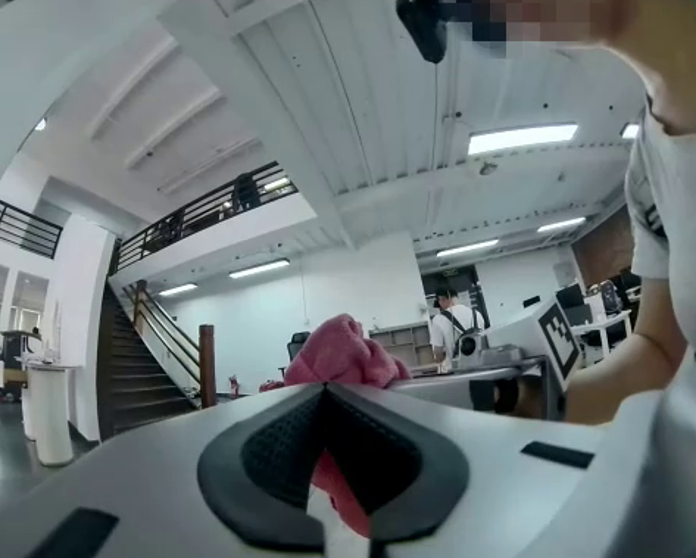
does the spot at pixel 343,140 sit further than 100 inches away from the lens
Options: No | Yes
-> No
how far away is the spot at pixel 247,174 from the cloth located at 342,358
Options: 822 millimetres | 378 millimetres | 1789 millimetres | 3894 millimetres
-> 3894 millimetres
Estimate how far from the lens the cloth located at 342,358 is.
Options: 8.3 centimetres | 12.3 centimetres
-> 12.3 centimetres
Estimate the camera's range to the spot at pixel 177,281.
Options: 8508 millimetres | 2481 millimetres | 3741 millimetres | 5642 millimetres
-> 3741 millimetres
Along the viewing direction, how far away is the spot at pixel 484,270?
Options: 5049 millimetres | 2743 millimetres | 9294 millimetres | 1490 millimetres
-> 5049 millimetres
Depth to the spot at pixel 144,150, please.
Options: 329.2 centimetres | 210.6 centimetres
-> 329.2 centimetres
